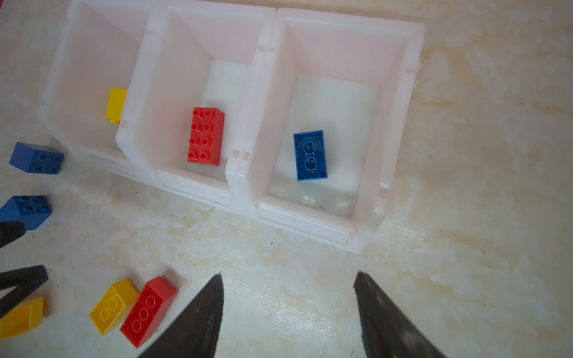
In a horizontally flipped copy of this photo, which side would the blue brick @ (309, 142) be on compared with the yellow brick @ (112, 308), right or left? left
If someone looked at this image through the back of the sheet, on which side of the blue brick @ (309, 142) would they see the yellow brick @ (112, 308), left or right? right
